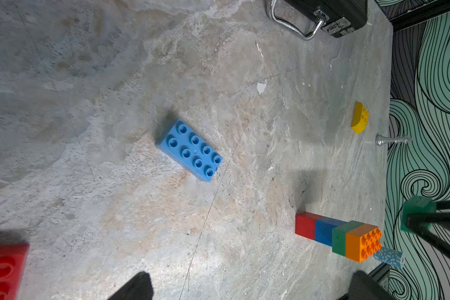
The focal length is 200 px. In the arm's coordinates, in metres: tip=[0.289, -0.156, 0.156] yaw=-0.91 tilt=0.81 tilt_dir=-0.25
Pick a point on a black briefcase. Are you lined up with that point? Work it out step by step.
Black briefcase: at (331, 0)
Going straight down, the gripper lands at: (158, 215)
Offset right in the image ≈ 0.237 m
Offset up in the image ≈ 0.282 m
Image right, in the arm's axes = (cos(yaw), sin(yaw)) = (cos(-0.91), sin(-0.91)) = (0.614, -0.790)
Image up, in the arm's axes = (-sin(yaw), cos(yaw)) = (0.790, 0.614)
Move = offset right · image right + offset up · image up = 0.237 · (0.614, -0.790) + 0.282 · (0.790, 0.614) = (0.368, -0.014) m
New position = tip + move = (0.289, -0.156) + (0.368, -0.014) = (0.657, -0.170) m
Distance to move = √(0.368² + (-0.014)²) = 0.368 m
Lined up (within 0.02 m)? 0.368 ≥ 0.02, so no
